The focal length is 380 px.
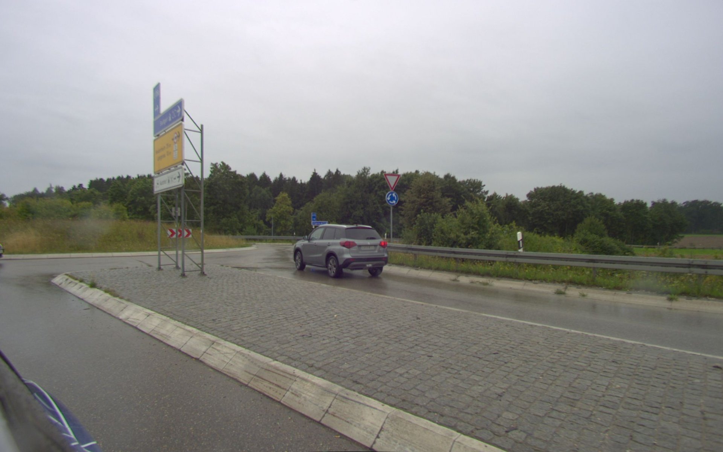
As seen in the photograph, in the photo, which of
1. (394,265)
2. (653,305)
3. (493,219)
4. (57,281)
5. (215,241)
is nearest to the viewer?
(653,305)

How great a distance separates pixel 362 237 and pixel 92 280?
6749mm

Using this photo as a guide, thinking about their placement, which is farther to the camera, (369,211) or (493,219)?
(369,211)

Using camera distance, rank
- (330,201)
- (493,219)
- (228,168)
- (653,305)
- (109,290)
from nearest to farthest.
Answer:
(109,290), (653,305), (493,219), (228,168), (330,201)

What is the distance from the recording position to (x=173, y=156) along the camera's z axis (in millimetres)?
9621

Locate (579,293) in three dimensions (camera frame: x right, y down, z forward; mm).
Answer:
(5207, 1559, 8761)

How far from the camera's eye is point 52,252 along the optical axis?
1712cm

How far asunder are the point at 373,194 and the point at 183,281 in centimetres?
5375

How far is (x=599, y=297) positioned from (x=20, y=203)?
108 feet

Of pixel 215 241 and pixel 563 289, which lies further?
pixel 215 241

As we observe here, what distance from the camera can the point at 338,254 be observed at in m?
11.0

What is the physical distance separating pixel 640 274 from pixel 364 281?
760 centimetres

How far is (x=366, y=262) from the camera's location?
36.0 feet

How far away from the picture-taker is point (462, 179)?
73950mm

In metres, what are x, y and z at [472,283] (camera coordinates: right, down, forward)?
(3.33, 1.62, 10.70)

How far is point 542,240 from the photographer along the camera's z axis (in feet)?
45.4

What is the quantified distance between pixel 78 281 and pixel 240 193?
51.6 metres

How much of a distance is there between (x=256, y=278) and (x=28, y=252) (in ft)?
47.9

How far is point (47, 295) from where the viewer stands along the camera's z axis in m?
7.77

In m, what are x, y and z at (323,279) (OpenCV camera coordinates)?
(-0.90, 1.47, 10.37)

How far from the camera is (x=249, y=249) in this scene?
2570 centimetres

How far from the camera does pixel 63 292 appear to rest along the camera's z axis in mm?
8104

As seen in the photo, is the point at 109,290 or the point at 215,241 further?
the point at 215,241
